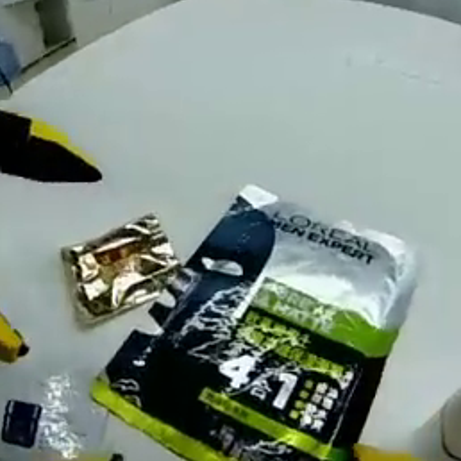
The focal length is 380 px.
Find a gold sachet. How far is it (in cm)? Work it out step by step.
Location: (118, 263)
Endpoints: (71, 290), (172, 248)
Size in the image = √((172 − 71)² + (290 − 248)²) = 109 px
Actual size ≈ 6.3 cm
Distance from the camera = focal length × actual size ÷ size in the image = 380 × 6.3 ÷ 109 = 22.0 cm
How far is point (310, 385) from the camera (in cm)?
15.7
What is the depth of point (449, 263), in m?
0.196
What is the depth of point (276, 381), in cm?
15.9
